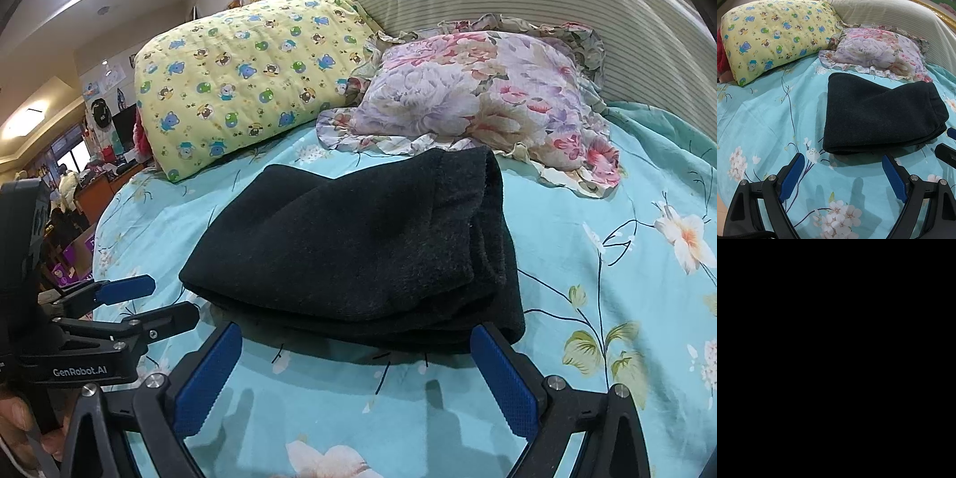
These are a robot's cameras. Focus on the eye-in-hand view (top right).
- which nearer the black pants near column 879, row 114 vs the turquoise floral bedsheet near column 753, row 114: the black pants
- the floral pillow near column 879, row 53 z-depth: 337 mm
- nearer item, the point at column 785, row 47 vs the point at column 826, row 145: the point at column 826, row 145
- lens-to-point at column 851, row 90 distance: 179 mm
